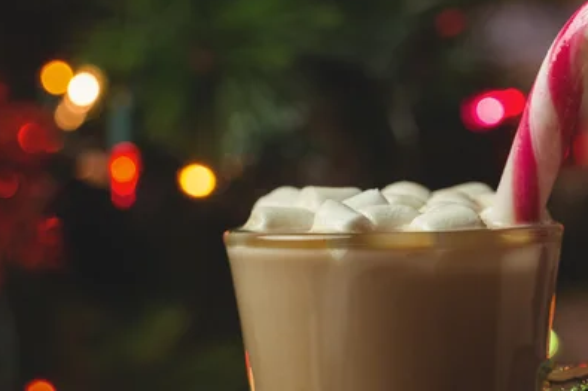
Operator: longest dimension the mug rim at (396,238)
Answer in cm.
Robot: ~7.8 cm
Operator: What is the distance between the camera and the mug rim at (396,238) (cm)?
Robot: ~35.5 cm
